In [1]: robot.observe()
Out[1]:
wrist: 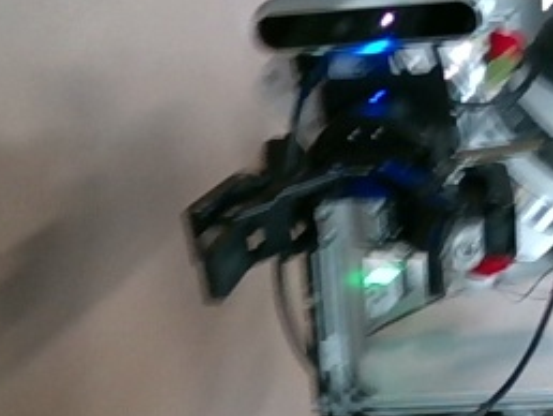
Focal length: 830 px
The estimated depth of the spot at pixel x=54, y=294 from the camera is 488 mm.
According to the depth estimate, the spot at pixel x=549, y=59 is 561 mm from the camera.
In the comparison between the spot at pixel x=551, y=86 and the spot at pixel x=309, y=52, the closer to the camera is the spot at pixel x=309, y=52.
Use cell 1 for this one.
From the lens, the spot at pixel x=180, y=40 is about 782 mm away.
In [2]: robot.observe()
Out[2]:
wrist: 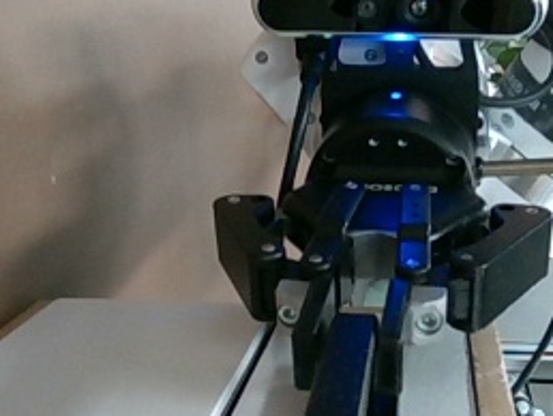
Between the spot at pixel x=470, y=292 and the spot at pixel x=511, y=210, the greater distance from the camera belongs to the spot at pixel x=511, y=210.
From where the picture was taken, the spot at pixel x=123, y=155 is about 492 mm away.
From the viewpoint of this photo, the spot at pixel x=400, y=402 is 267 mm away.
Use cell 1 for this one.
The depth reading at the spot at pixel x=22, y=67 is 474 mm.
